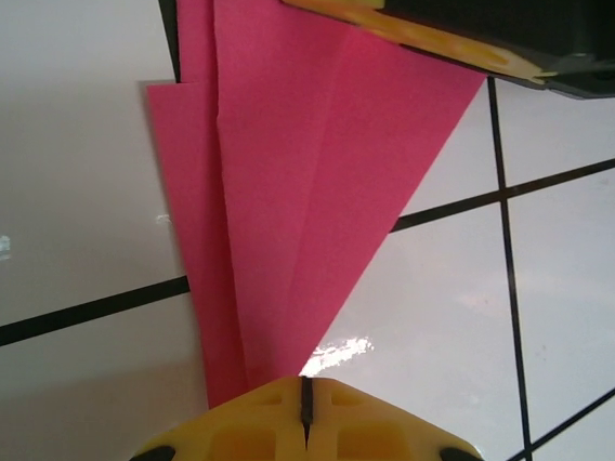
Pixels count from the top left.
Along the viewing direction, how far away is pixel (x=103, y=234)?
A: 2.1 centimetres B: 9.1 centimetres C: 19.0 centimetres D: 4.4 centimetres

B: 9.1 centimetres

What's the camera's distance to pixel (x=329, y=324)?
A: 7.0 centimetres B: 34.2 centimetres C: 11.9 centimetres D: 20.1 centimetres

C: 11.9 centimetres

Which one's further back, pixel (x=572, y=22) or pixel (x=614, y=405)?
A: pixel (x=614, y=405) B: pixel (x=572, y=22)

A: pixel (x=614, y=405)

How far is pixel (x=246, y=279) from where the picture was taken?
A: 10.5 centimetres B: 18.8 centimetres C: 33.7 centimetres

A: 10.5 centimetres

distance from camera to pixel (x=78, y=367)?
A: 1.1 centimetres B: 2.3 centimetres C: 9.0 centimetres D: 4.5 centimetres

C: 9.0 centimetres

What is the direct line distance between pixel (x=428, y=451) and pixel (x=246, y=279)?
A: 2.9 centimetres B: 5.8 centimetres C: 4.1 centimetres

B: 5.8 centimetres

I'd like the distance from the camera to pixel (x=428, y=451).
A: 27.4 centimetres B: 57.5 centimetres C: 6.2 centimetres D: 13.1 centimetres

C: 6.2 centimetres

